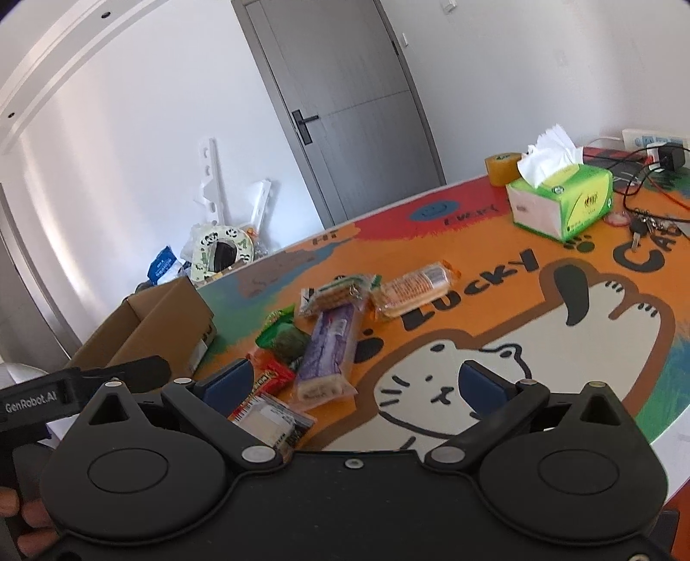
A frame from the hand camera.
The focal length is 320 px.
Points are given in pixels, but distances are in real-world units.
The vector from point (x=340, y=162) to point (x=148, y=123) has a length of 1.37 metres.
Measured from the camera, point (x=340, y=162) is 1.97 metres away.
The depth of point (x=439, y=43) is 1.20 metres.
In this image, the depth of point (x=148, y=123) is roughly 1.63 metres.
